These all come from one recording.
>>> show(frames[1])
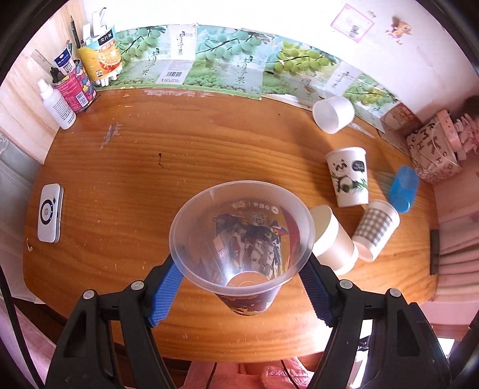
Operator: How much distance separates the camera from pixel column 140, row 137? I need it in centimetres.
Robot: 25 cm
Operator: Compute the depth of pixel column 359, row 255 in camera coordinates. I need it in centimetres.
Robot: 25 cm
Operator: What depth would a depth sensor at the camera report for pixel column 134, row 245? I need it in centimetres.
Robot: 21 cm
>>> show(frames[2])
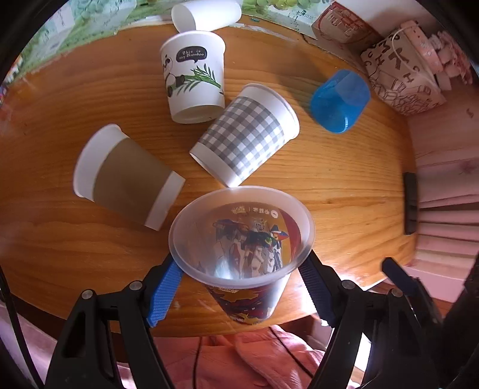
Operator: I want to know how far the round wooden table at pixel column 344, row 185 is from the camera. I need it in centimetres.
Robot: 24 cm
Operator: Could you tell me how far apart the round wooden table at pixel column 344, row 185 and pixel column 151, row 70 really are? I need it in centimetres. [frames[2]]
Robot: 31 cm
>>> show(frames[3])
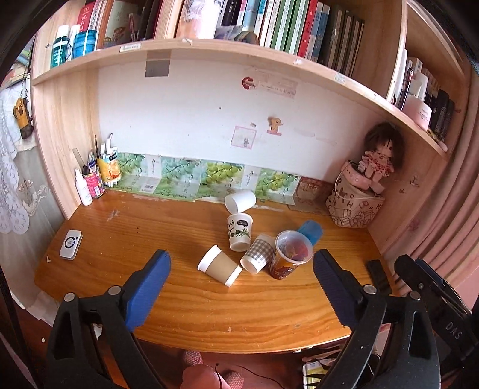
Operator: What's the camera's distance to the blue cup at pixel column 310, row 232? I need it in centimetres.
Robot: 51 cm
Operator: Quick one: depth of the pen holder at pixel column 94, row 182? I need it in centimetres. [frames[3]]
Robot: 48 cm
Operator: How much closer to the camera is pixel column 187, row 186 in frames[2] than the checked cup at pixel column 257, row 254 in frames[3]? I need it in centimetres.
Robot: 24 cm
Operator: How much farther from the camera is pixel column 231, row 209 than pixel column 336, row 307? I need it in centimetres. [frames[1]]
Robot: 7 cm
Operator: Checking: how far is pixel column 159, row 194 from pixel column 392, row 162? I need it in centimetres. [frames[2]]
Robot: 42 cm
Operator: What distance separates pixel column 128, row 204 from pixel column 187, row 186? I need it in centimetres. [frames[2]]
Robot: 7 cm
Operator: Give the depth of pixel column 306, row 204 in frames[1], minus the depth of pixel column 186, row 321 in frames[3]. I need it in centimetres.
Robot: -4 cm
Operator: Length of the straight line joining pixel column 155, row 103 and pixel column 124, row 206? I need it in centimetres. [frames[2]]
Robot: 13 cm
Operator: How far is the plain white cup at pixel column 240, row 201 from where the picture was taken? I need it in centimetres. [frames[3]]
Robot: 57 cm
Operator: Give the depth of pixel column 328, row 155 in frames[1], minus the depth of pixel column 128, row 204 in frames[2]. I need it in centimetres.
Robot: 15 cm
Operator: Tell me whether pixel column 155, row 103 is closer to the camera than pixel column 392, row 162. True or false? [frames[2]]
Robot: true
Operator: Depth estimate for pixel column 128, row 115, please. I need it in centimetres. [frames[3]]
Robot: 50 cm
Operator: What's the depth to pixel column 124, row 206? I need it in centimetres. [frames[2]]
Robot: 12 cm
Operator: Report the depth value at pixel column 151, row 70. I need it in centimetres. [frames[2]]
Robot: 17 cm
